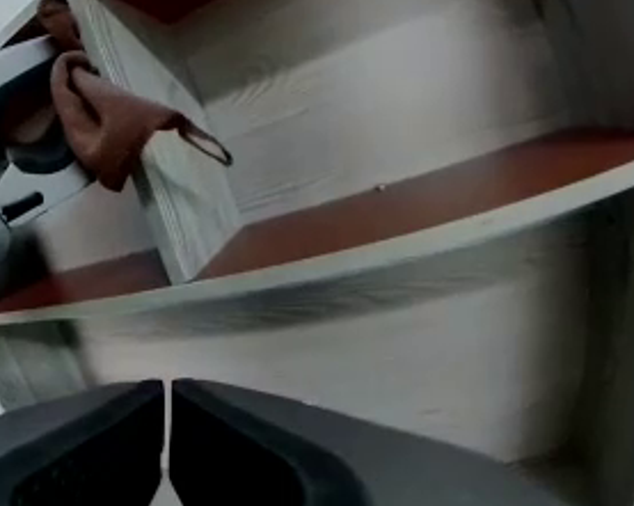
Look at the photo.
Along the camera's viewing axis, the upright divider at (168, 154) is 205 millimetres out.
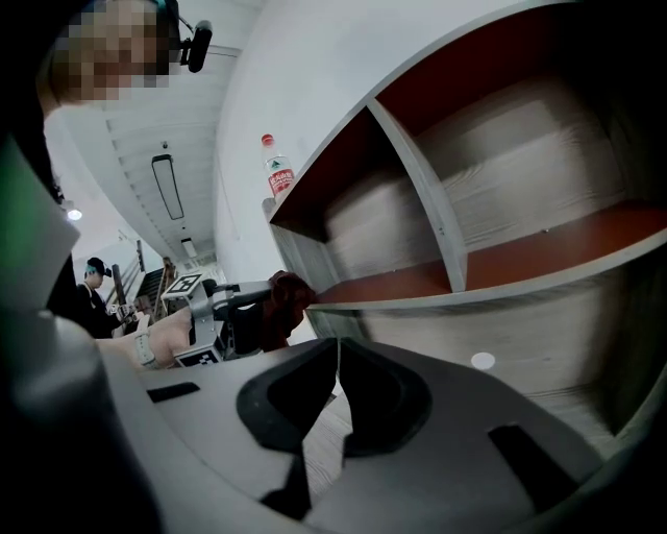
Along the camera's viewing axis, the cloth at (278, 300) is 239 millimetres out.
